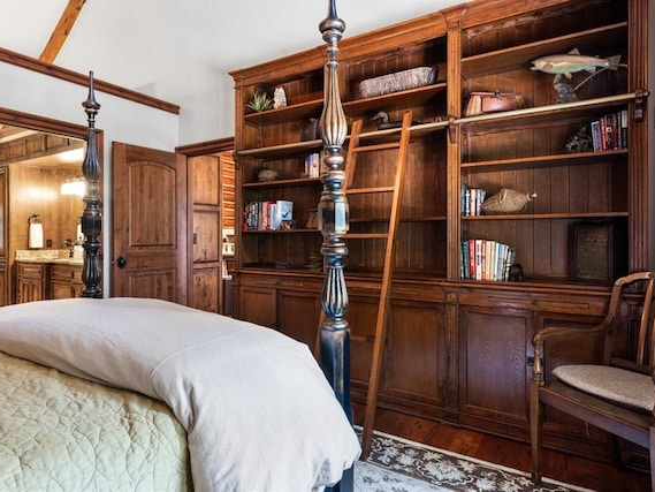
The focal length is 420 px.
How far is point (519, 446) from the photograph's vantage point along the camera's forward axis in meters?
2.31

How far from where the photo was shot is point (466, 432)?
2.46m

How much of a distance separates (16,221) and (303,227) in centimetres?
457

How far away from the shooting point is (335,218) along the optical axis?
150 centimetres

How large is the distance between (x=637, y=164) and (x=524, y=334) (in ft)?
3.33

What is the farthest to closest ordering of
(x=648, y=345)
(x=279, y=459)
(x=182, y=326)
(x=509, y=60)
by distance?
1. (x=509, y=60)
2. (x=648, y=345)
3. (x=182, y=326)
4. (x=279, y=459)

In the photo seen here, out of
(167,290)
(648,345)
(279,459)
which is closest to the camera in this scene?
(279,459)

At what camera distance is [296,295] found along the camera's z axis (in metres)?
3.12

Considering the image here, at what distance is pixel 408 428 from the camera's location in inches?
99.0

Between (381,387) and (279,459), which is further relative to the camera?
(381,387)

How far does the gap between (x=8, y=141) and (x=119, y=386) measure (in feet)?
19.7

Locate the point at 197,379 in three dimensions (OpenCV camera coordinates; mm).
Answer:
(-302, 310, 955)

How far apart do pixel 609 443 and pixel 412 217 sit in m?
1.66

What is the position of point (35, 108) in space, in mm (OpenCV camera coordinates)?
(-2307, -1081, 3202)

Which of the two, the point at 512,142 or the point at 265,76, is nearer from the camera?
the point at 512,142

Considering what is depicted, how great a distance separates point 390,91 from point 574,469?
2416 millimetres

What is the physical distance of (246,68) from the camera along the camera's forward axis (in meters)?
3.41

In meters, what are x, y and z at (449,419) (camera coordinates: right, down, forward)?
(0.74, 1.05, 2.54)

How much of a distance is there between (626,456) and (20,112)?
14.7 ft

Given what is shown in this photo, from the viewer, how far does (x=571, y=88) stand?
240cm

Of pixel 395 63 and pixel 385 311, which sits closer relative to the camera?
pixel 385 311

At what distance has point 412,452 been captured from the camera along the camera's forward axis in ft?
7.28

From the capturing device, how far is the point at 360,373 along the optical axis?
9.45 ft
